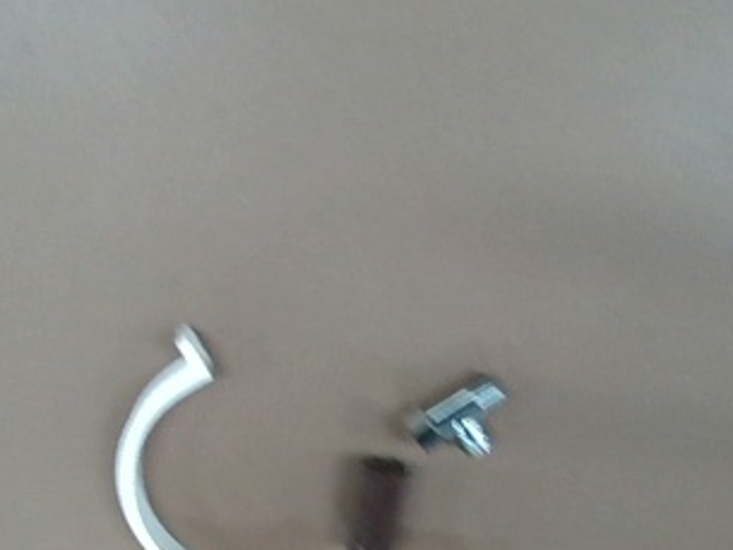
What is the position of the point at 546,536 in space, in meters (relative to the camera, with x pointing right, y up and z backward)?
(0.117, -0.170, -0.591)

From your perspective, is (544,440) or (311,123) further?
(544,440)

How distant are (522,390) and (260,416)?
0.161 meters

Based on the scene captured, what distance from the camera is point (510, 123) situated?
537 mm

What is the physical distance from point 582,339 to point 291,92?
0.225 m

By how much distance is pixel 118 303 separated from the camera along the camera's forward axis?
0.545 m

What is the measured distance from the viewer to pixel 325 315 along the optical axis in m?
0.553

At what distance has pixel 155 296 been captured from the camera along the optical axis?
0.545 meters

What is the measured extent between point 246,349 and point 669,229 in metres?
0.259

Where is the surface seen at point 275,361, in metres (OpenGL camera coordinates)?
(-0.055, -0.053, -0.557)

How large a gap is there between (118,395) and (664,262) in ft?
1.100

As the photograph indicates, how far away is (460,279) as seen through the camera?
55.4 cm

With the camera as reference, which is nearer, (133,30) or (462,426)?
(133,30)

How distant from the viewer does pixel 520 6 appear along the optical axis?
0.525 meters

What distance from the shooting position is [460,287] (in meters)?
0.555

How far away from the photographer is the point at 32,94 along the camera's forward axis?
0.519 metres

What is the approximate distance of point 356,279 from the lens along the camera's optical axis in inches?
21.66

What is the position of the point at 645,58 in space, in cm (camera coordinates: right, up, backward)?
(15.4, 11.8, -53.4)

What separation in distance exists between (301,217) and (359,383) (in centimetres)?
10.6

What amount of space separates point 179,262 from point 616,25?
0.277 metres

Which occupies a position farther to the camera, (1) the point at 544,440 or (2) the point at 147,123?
(1) the point at 544,440
